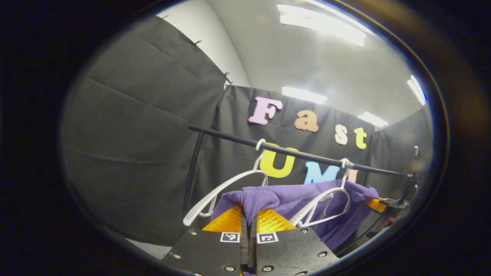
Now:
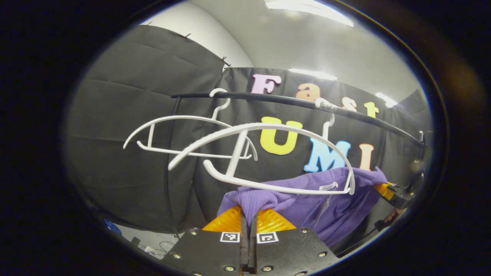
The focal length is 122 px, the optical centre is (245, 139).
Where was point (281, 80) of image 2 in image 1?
[282, 106]
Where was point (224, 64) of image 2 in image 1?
[226, 80]
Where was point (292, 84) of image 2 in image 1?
[291, 110]
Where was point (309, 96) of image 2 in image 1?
[306, 123]
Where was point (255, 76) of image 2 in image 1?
[257, 98]
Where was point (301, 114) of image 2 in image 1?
[298, 141]
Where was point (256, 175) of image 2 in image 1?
hidden
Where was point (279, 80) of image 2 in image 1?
[280, 106]
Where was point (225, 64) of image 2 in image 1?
[227, 81]
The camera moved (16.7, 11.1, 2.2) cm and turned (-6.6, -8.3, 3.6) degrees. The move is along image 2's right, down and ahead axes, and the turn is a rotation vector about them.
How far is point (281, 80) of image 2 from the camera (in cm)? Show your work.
In image 1: (282, 106)
Lens distortion: too large to triangulate
Depth ~ 110.6 cm
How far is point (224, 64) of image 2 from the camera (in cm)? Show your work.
In image 1: (226, 80)
Lens distortion: too large to triangulate
Depth ~ 131.9 cm
